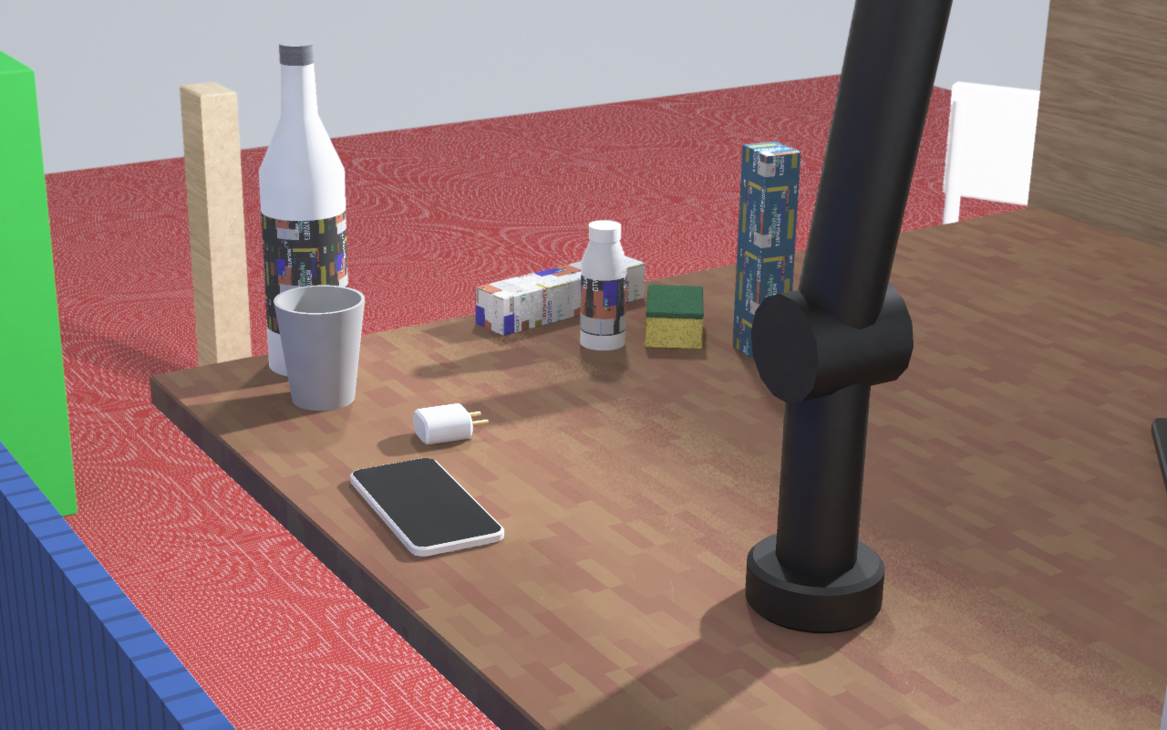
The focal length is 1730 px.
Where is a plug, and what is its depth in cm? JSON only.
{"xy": [445, 423], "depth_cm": 145.1}
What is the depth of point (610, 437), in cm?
148.0
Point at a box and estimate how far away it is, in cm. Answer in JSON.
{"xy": [542, 297], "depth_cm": 173.0}
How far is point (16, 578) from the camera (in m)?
1.03
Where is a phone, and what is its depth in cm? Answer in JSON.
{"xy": [426, 507], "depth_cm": 132.7}
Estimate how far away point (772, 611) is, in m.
1.18
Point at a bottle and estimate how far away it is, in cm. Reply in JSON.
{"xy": [603, 288], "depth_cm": 165.5}
